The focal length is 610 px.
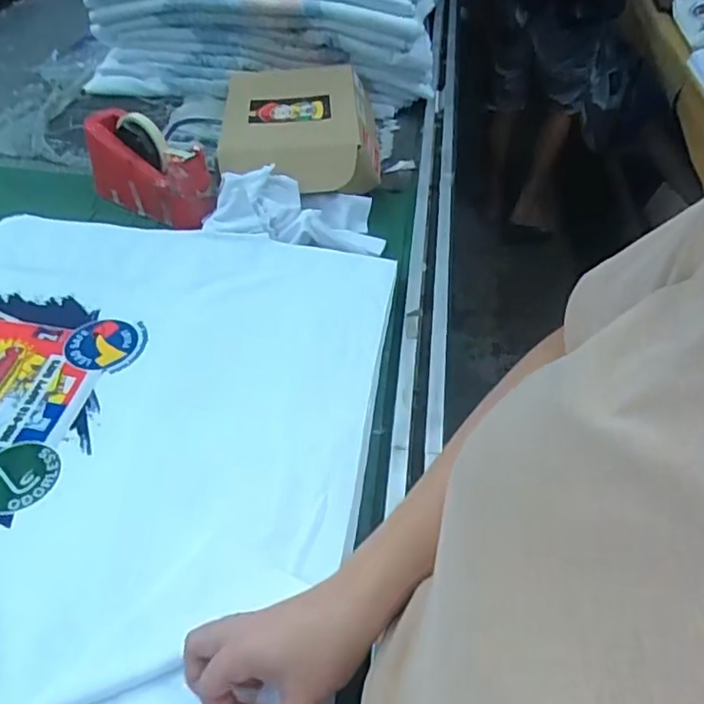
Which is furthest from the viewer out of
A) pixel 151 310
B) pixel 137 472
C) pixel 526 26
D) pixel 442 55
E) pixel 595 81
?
pixel 595 81

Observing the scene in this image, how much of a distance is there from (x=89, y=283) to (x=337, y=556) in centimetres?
42.3

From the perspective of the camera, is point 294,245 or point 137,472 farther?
point 294,245

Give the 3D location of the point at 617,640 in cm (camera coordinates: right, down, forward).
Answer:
(7.9, 8.6, 18.3)

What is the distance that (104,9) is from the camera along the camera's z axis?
98.5 cm

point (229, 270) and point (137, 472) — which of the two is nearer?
point (137, 472)

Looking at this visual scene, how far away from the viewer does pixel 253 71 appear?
40.30 inches

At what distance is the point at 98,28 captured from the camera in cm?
101.8

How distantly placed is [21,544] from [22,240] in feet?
1.35

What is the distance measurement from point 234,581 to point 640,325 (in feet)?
1.19

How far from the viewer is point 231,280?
28.78 inches

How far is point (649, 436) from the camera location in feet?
0.65

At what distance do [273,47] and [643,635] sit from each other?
3.417 feet

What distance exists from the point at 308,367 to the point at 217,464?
0.510 feet

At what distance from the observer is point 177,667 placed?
0.42m

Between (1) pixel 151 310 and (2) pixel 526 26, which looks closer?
(1) pixel 151 310

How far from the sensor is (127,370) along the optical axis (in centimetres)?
62.4

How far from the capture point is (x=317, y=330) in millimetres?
697

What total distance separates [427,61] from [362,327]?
0.60 meters

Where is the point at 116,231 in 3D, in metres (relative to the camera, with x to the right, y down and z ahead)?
(-0.290, -0.148, 0.755)

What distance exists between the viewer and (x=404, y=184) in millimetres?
953

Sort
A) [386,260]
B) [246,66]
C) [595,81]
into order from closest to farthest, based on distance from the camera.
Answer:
1. [386,260]
2. [246,66]
3. [595,81]

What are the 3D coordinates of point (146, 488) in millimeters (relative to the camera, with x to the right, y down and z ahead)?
(-180, 120, 538)
